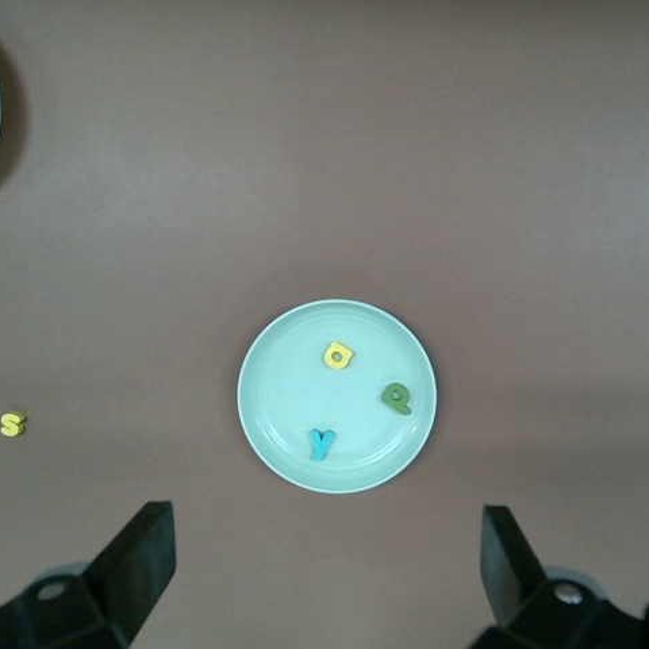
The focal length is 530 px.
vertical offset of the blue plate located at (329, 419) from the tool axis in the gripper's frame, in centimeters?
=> 8.1 cm down.
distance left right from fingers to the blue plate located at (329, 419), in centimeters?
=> 2.5 cm left.
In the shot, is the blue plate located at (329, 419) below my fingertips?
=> No.
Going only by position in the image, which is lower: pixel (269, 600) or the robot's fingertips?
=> Pixel (269, 600).
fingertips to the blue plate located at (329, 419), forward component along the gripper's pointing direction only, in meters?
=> 0.375 m.
